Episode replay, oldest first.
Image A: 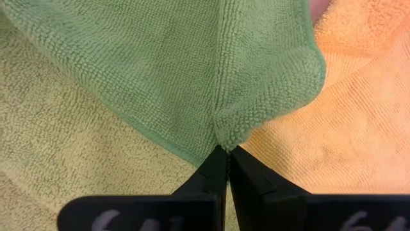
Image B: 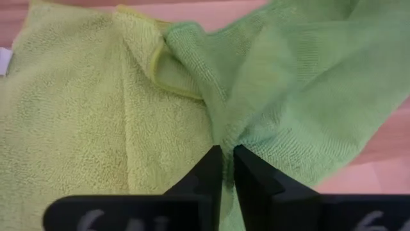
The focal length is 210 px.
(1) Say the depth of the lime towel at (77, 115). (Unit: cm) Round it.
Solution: Somewhere near 17 cm.
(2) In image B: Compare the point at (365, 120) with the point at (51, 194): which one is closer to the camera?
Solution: The point at (51, 194) is the nearer one.
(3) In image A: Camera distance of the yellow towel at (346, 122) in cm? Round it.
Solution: Looks like 15 cm.
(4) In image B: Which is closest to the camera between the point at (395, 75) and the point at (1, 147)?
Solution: The point at (1, 147), it seems.
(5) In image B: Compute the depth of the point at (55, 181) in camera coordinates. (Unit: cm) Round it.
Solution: About 15 cm from the camera.
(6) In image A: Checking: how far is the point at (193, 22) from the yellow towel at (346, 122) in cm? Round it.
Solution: About 13 cm, straight-line.
